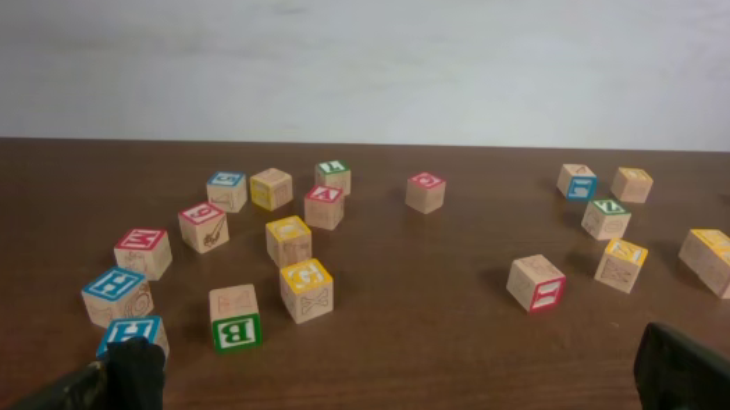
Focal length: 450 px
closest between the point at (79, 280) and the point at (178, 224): The point at (79, 280).
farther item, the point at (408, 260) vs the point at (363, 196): The point at (363, 196).
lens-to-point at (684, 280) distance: 395mm.
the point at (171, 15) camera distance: 536mm.
